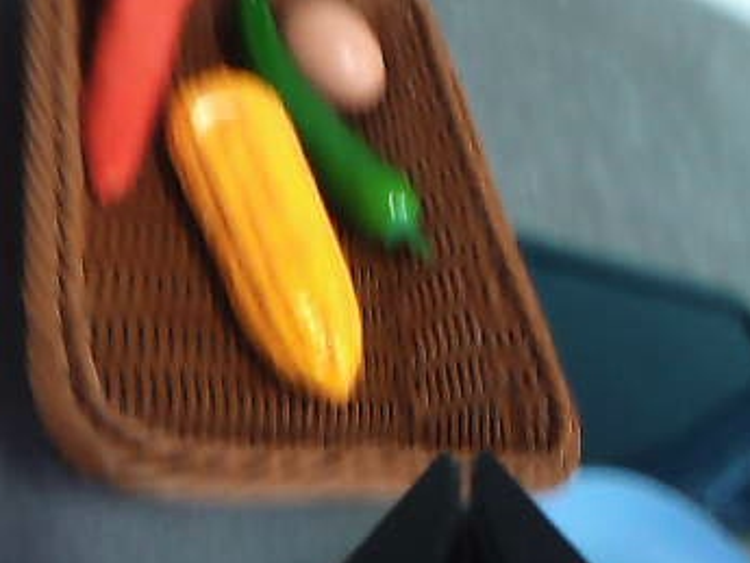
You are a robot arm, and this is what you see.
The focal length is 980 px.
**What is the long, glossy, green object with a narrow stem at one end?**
A green pepper

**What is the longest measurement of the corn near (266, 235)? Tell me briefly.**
I'd say 13.9cm.

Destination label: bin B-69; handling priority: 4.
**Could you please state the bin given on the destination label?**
The bin given on the destination label is B-69.

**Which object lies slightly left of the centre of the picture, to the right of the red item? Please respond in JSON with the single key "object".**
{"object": "corn"}

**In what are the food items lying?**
A brown woven basket

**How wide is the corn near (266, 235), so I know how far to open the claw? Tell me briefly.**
I'd estimate 4.3cm.

